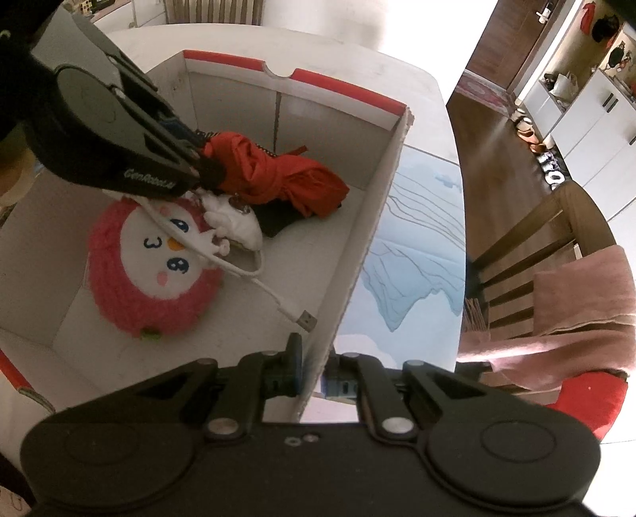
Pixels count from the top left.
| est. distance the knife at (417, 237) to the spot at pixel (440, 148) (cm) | No knife in view. |
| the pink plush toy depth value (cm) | 15.0 |
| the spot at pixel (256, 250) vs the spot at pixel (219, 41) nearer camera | spot at pixel (256, 250) |
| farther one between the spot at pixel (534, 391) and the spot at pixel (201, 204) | spot at pixel (534, 391) |
